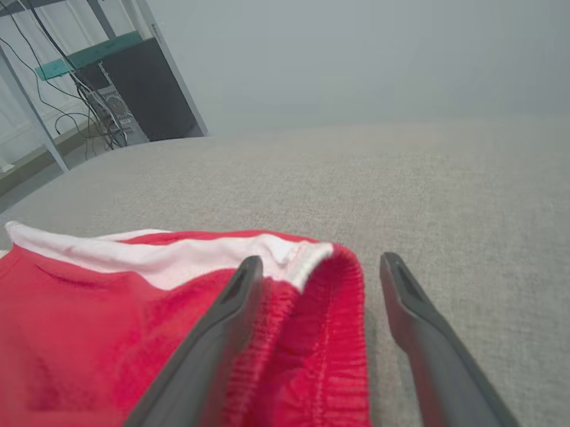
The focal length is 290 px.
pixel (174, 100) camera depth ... 1.470 meters.
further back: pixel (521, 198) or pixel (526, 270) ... Pixel (521, 198).
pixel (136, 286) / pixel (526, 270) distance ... 0.195 meters.
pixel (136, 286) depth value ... 0.163 meters.
